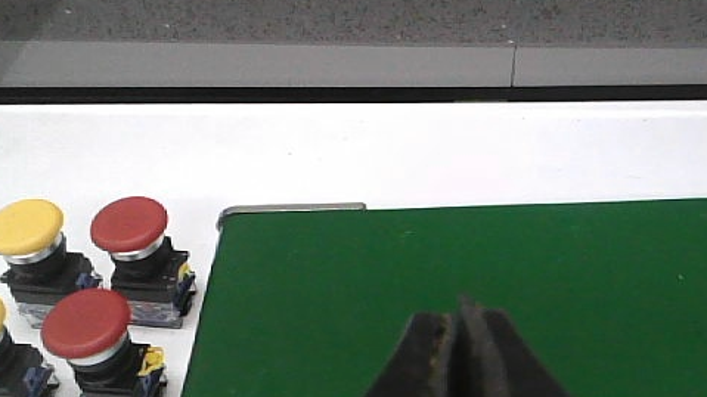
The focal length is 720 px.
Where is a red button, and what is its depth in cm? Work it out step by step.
Pixel: (129, 225)
Edge pixels: (92, 224), (167, 224)
Size in the image = 167 - 92 = 75 px
Actual size ≈ 3.7 cm
Distance from the camera = focal length × actual size / size in the image = 720 × 3.7 / 75 = 35.5 cm
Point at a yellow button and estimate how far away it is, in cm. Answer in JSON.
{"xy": [24, 229], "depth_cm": 37.2}
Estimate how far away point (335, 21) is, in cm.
52.7
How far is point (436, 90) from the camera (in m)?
0.58
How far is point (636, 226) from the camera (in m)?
0.39
